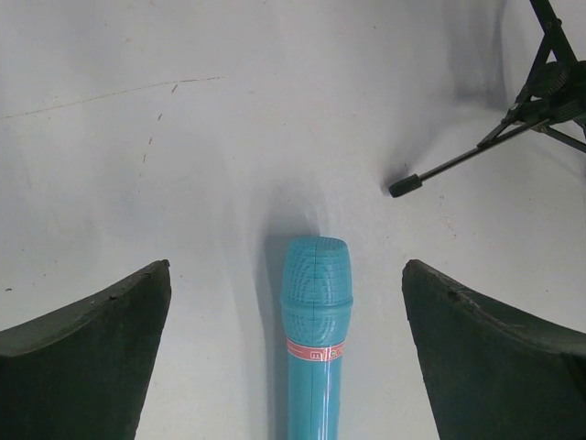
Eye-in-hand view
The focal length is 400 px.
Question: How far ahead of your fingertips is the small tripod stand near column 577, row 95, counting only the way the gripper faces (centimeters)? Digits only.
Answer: 11.7

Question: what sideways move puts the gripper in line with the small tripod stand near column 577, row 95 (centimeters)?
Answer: 16.7 to the right

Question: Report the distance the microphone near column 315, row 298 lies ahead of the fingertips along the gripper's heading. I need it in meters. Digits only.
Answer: 0.030

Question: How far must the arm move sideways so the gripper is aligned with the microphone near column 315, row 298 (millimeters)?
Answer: 16 to the right

